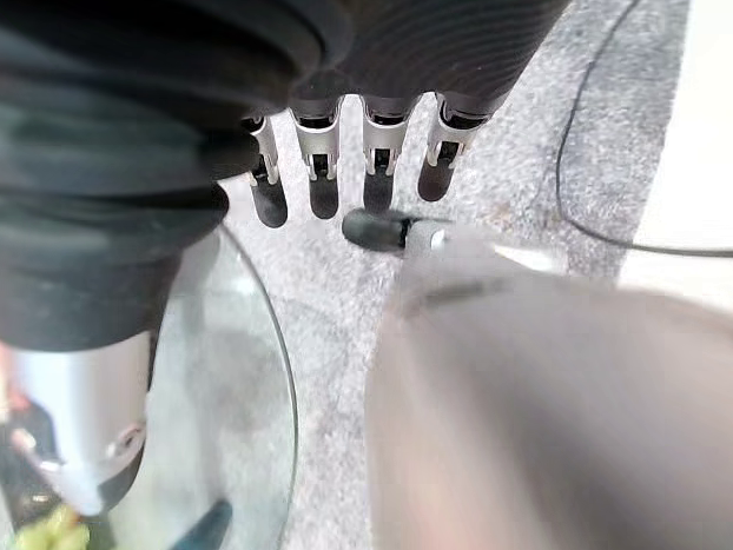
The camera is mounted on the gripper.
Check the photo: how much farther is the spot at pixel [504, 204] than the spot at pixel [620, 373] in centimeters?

56.4

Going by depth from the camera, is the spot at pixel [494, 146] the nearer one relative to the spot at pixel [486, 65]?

No.

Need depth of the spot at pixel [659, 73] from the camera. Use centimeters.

61.1

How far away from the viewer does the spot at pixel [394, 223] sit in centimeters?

63.5

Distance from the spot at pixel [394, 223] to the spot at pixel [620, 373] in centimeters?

55.5

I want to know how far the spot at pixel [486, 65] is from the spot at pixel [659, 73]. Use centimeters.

72.3

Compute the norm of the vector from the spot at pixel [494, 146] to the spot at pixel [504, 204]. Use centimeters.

9.4

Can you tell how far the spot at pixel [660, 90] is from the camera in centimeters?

61.4

